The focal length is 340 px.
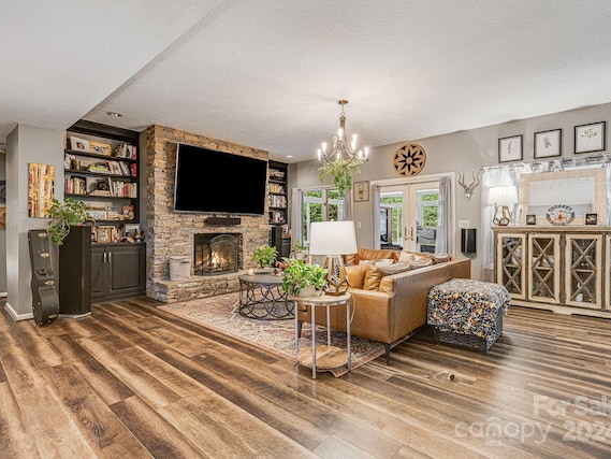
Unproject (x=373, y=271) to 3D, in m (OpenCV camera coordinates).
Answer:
(0.64, 0.40, 3.19)

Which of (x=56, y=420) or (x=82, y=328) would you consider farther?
(x=82, y=328)

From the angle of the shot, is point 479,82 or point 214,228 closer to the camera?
point 479,82

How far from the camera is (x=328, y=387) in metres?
2.48

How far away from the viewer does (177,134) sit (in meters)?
5.61

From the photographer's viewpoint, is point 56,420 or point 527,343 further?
point 527,343

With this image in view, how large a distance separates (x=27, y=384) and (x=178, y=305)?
2.43 metres

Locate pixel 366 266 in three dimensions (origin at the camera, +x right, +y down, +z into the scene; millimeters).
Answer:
(595, 356, 3286)

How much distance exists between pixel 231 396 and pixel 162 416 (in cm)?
45

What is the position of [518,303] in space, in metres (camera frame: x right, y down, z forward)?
(3.07, 1.07, 4.92)

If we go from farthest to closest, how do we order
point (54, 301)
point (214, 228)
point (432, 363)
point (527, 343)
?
point (214, 228) → point (54, 301) → point (527, 343) → point (432, 363)

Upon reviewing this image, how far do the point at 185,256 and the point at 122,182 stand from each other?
1.67 m

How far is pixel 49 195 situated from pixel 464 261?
5581 mm

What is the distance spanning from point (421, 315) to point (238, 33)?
3.07 metres

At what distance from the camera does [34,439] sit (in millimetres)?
1881

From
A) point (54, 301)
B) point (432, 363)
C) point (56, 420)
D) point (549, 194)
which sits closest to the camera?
point (56, 420)

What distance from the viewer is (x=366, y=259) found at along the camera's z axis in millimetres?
5401

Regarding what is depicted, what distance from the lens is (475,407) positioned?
2.20 meters

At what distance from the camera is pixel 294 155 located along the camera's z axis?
7.57 meters

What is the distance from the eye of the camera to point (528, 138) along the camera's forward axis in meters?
5.12

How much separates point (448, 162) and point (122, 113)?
524 centimetres

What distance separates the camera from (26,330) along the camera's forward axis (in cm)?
383

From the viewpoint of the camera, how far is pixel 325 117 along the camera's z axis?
4990mm
